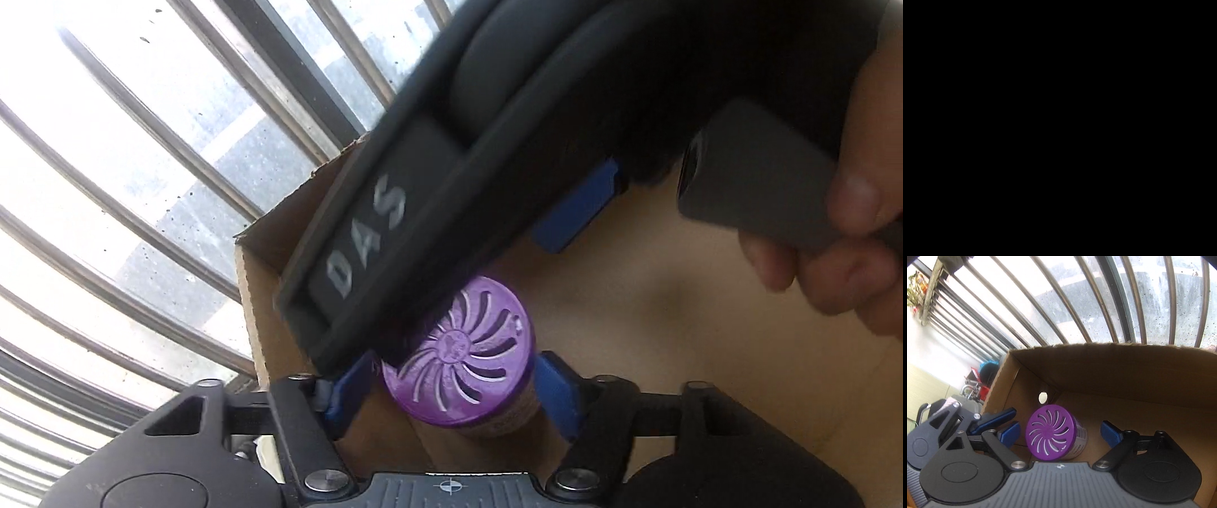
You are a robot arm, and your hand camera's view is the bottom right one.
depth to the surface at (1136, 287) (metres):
0.339
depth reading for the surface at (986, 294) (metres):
0.491
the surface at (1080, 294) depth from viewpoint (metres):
0.441
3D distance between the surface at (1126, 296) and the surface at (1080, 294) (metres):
0.165
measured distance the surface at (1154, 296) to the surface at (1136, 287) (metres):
0.082
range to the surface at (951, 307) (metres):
0.587
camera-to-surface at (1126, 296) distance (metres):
0.390
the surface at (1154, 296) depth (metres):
0.349
